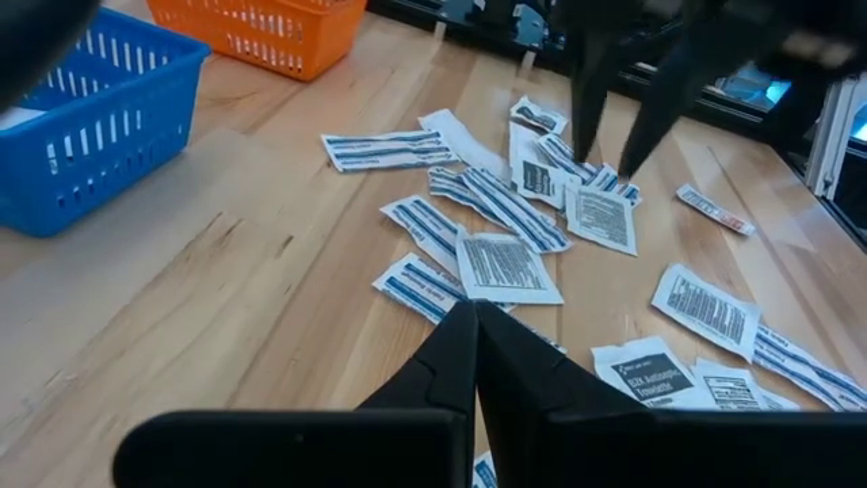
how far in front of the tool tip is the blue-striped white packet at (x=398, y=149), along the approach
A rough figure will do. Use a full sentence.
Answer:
For the fingertips to be even with the blue-striped white packet at (x=398, y=149), the arm must advance 21 cm.
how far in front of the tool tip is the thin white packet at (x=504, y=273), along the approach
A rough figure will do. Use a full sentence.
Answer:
For the fingertips to be even with the thin white packet at (x=504, y=273), the arm must advance 12 cm.
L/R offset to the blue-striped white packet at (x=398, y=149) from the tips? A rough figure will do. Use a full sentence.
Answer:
For the fingers to line up with the blue-striped white packet at (x=398, y=149), the hand should shift 4 cm left.
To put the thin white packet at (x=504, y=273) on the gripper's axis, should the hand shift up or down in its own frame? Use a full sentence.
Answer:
In gripper coordinates, the vertical direction toward the thin white packet at (x=504, y=273) is down.
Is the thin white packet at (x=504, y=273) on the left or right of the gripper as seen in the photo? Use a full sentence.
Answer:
For alignment with the thin white packet at (x=504, y=273), the direction of travel is right.
